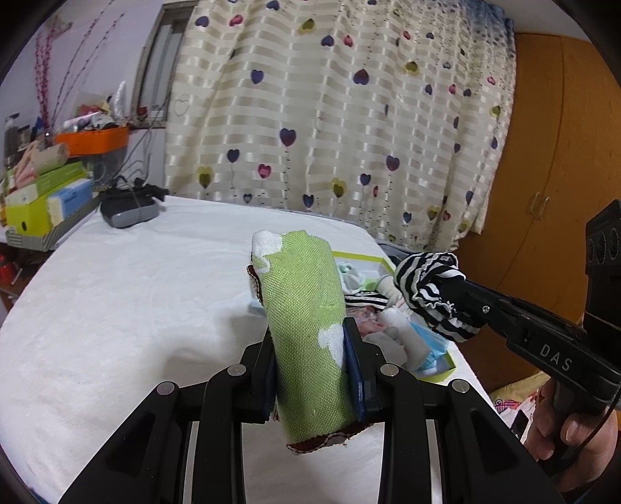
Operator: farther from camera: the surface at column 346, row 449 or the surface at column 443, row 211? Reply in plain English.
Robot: That would be the surface at column 443, row 211.
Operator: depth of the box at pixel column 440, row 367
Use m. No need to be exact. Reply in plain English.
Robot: Approximately 0.28 metres.
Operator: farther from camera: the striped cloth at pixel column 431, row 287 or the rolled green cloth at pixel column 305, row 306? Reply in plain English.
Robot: The striped cloth sits farther back.
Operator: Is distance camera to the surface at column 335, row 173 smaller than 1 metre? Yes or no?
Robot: yes
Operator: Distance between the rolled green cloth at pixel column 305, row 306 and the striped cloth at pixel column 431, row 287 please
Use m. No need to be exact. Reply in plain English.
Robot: approx 0.08 metres
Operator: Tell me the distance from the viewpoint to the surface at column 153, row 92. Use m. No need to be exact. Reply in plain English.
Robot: About 0.60 metres from the camera.
